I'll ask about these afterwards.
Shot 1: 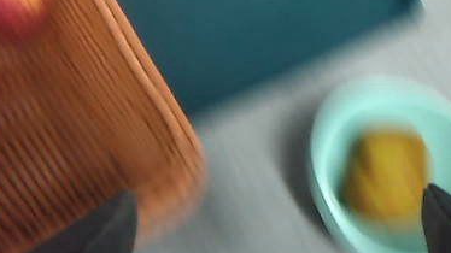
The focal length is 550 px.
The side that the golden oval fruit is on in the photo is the right.
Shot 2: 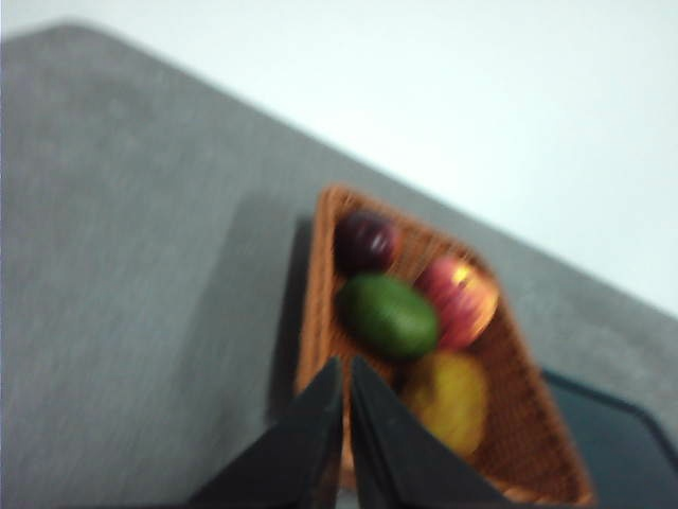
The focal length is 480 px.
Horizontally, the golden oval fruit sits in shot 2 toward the right.
